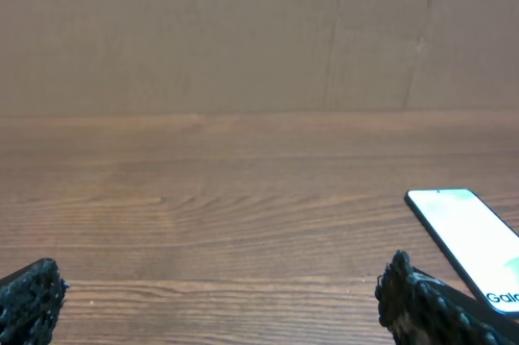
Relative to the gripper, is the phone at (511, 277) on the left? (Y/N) N
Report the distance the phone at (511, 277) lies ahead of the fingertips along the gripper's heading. The remaining forward travel before the fingers are even with the phone at (511, 277) is 13.7 centimetres.
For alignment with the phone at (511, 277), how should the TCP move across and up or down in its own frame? The alignment correction needed for the phone at (511, 277) in the gripper's frame is 23.7 centimetres to the right and 14.1 centimetres down.
